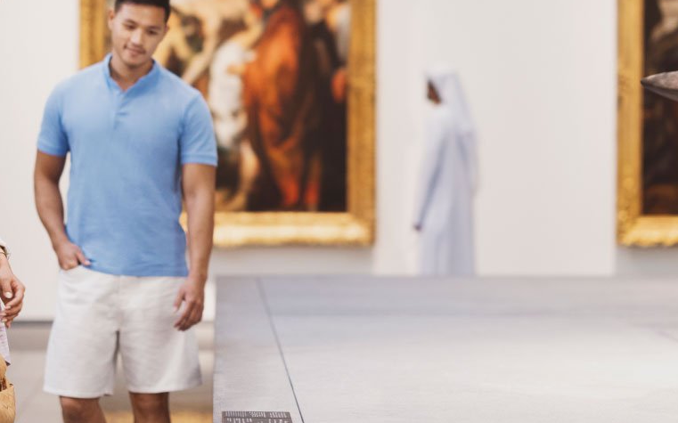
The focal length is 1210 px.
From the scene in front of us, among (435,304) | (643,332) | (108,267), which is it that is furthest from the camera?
(435,304)

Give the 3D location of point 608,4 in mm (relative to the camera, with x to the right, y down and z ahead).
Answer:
(2258, -1732, 10172)

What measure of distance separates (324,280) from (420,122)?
10.3ft

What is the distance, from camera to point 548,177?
33.6ft

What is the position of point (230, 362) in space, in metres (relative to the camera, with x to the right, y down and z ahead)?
(-0.38, 0.53, 4.26)

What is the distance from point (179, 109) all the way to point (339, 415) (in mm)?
1417

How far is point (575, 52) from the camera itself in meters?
10.2

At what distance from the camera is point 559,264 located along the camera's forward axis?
10289 millimetres

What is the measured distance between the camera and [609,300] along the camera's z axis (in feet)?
20.7

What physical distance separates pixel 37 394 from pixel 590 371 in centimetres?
416

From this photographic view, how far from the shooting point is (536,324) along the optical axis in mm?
5442

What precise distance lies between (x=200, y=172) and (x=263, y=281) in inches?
115

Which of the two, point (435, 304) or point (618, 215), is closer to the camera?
point (435, 304)

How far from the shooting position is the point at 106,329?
14.3 feet

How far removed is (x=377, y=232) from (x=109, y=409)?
3.63 m

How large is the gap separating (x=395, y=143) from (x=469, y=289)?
11.4ft

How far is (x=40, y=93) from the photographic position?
9835mm

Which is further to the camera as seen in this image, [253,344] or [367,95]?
[367,95]

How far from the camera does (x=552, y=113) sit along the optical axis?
10.2 metres

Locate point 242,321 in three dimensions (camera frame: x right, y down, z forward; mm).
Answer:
(-424, 484, 5351)

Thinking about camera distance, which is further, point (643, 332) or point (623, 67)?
point (623, 67)

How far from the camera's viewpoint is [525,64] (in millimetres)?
10148

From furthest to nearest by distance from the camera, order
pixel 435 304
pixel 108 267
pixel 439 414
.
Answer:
1. pixel 435 304
2. pixel 108 267
3. pixel 439 414
